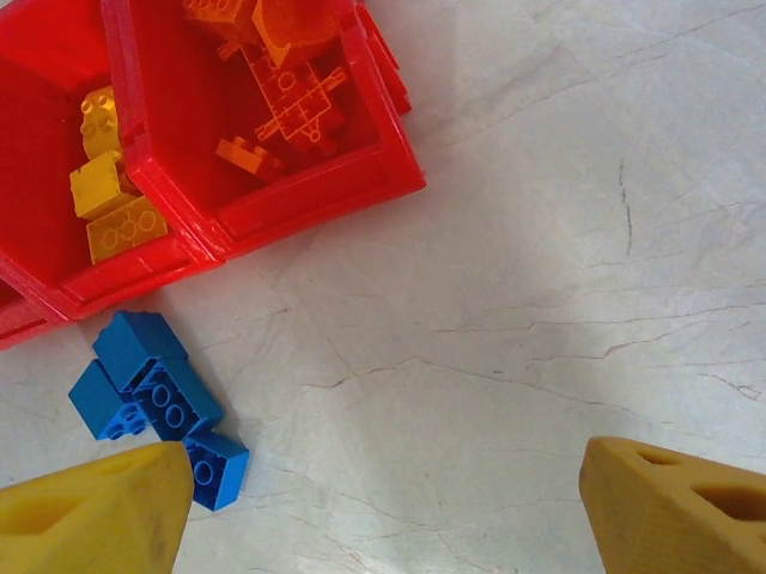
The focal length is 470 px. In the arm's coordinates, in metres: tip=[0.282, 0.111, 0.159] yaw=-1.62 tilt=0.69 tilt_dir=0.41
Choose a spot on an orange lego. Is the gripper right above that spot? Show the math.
Orange lego: at (299, 29)
Where the gripper would land: (489, 399)
Error right in the picture ≈ -0.083 m
Error up in the picture ≈ 0.192 m
Picture right, in the arm's axes = (cos(yaw), sin(yaw)) = (cos(-1.62), sin(-1.62)) = (-0.049, -0.999)
Picture up, in the arm's axes = (-sin(yaw), cos(yaw)) = (0.999, -0.049)
Move = error right · picture right + error up · picture up = -0.083 · (-0.049, -0.999) + 0.192 · (0.999, -0.049) = (0.196, 0.074) m
Goal = tip + move = (0.282, 0.111) + (0.196, 0.074) = (0.478, 0.185) m
Length of the move = √(0.196² + 0.074²) = 0.210 m
Lined up (within 0.02 m)? 0.210 ≥ 0.02, so no
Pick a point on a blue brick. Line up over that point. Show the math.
Blue brick: at (219, 459)
Where the gripper would land: (489, 399)
Error right in the picture ≈ -0.146 m
Error up in the picture ≈ -0.034 m
Picture right, in the arm's axes = (cos(yaw), sin(yaw)) = (cos(-1.62), sin(-1.62)) = (-0.049, -0.999)
Picture up, in the arm's axes = (-sin(yaw), cos(yaw)) = (0.999, -0.049)
Move = error right · picture right + error up · picture up = -0.146 · (-0.049, -0.999) + (-0.034) · (0.999, -0.049) = (-0.027, 0.148) m
Goal = tip + move = (0.282, 0.111) + (-0.027, 0.148) = (0.255, 0.259) m
Length of the move = √((-0.027)² + 0.148²) = 0.150 m
Lined up before the move (within 0.02 m)? 0.150 ≥ 0.02, so no
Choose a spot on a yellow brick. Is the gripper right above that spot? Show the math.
Yellow brick: at (102, 188)
Where the gripper would land: (489, 399)
Error right in the picture ≈ -0.219 m
Error up in the picture ≈ 0.125 m
Picture right, in the arm's axes = (cos(yaw), sin(yaw)) = (cos(-1.62), sin(-1.62)) = (-0.049, -0.999)
Picture up, in the arm's axes = (-sin(yaw), cos(yaw)) = (0.999, -0.049)
Move = error right · picture right + error up · picture up = -0.219 · (-0.049, -0.999) + 0.125 · (0.999, -0.049) = (0.136, 0.213) m
Goal = tip + move = (0.282, 0.111) + (0.136, 0.213) = (0.418, 0.324) m
Length of the move = √(0.136² + 0.213²) = 0.253 m
Lined up (within 0.02 m)? 0.253 ≥ 0.02, so no
